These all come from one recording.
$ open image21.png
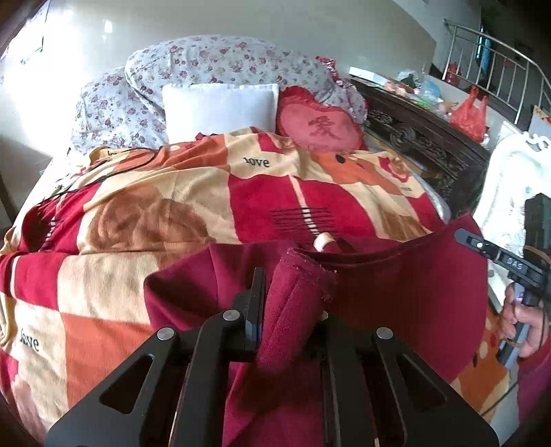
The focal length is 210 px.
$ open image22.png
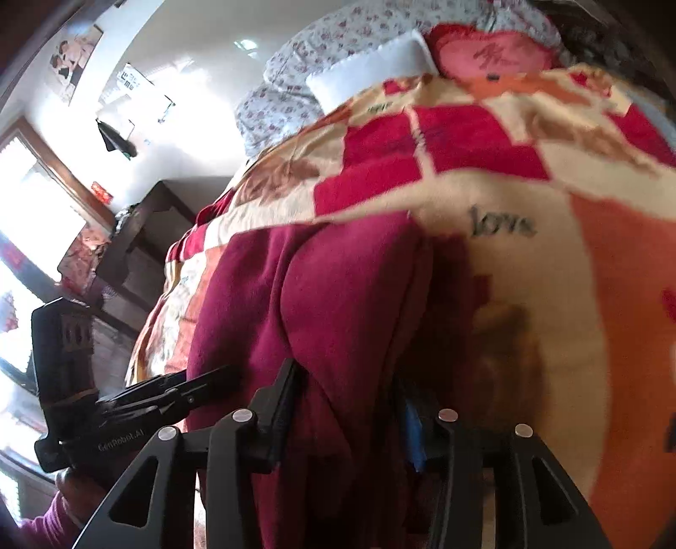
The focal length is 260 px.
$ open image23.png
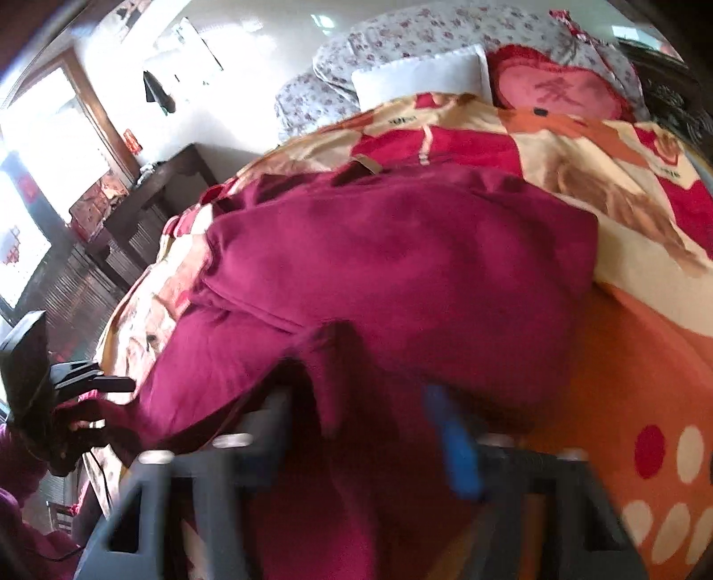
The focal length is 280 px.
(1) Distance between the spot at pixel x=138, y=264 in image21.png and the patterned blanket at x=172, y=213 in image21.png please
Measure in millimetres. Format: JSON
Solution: {"estimate_mm": 105}
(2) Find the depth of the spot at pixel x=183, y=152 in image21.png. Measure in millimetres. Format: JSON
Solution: {"estimate_mm": 382}
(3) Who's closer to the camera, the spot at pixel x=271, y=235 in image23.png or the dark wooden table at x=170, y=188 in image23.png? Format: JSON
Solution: {"estimate": "spot at pixel x=271, y=235 in image23.png"}
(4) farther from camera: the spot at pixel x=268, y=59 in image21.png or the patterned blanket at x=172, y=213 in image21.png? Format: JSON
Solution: {"estimate": "spot at pixel x=268, y=59 in image21.png"}
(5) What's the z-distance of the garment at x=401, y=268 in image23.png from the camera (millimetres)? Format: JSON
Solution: {"estimate_mm": 163}
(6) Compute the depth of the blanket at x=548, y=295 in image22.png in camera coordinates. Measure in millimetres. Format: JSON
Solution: {"estimate_mm": 138}
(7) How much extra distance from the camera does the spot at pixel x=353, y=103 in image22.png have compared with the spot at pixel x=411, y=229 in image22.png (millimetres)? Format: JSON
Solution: {"estimate_mm": 294}
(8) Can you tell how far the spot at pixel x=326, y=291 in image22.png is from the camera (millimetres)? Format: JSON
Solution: {"estimate_mm": 138}
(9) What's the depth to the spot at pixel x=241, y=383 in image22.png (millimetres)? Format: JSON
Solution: {"estimate_mm": 163}
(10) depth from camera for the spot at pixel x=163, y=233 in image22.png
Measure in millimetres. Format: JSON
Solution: {"estimate_mm": 1823}
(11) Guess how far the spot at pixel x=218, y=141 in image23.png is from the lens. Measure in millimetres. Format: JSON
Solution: {"estimate_mm": 1334}
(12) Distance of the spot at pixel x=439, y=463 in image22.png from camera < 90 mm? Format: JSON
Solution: {"estimate": true}
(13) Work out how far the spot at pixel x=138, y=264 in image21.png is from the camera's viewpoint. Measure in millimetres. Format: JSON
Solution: {"estimate_mm": 200}
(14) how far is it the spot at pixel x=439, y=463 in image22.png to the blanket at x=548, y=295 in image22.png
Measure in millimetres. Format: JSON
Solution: {"estimate_mm": 146}
